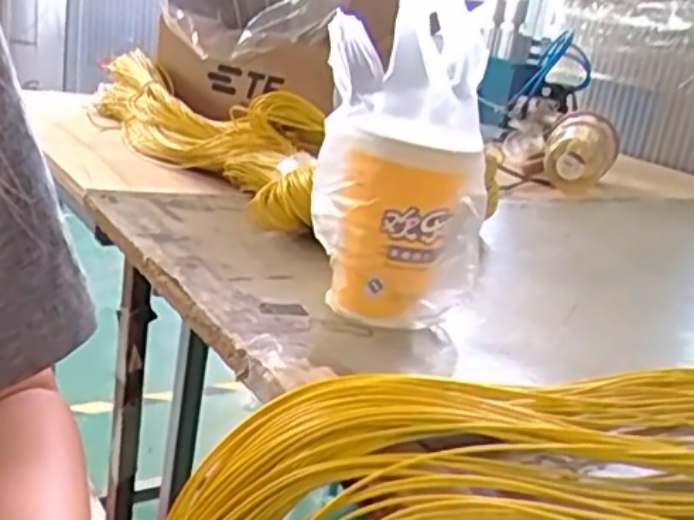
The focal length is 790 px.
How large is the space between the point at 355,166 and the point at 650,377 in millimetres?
225

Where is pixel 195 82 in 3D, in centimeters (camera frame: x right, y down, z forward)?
(-21.7, -25.4, 113.7)

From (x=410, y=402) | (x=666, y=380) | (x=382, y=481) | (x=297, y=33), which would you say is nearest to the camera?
(x=382, y=481)

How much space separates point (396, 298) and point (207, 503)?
185 millimetres

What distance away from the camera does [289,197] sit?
656 mm

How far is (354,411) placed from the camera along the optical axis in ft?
1.24

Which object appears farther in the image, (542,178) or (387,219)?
(542,178)

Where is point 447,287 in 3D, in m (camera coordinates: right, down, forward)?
(0.066, 0.018, 0.525)

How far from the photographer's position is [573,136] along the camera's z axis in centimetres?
120.8

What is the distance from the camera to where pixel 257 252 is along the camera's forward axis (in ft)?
2.06

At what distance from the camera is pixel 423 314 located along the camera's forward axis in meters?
0.52

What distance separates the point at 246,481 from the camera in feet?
1.24

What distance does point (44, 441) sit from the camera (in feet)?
0.98

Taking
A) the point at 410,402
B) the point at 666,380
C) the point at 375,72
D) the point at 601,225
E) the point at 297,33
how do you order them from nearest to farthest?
the point at 410,402
the point at 666,380
the point at 375,72
the point at 601,225
the point at 297,33

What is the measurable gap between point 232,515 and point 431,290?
8.07 inches

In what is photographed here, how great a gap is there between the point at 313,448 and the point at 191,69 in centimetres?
88.4

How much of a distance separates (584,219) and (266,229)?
0.49 m

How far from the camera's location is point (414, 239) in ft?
1.65

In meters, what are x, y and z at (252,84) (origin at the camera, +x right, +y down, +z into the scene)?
(-0.133, -0.247, 1.115)

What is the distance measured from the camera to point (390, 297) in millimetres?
514

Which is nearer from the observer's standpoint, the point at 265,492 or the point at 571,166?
the point at 265,492

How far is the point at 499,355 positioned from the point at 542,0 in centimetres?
168.8

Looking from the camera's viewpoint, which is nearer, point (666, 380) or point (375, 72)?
point (666, 380)
